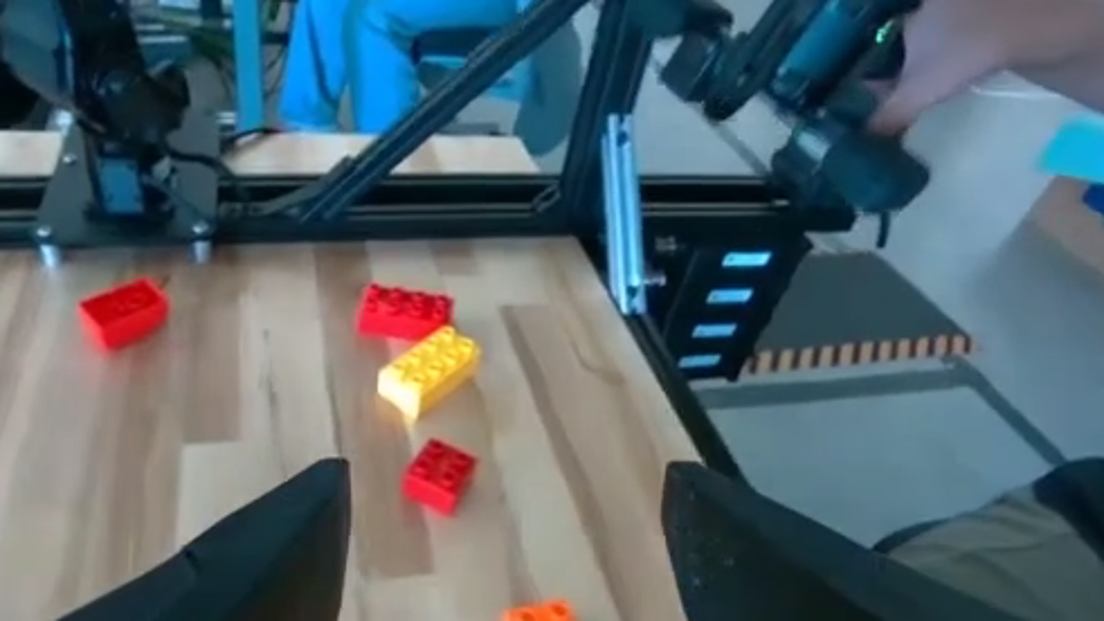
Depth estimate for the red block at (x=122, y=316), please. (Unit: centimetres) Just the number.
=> 47.2
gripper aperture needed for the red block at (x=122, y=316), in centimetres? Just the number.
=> 3.8
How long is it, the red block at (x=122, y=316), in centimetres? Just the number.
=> 5.3
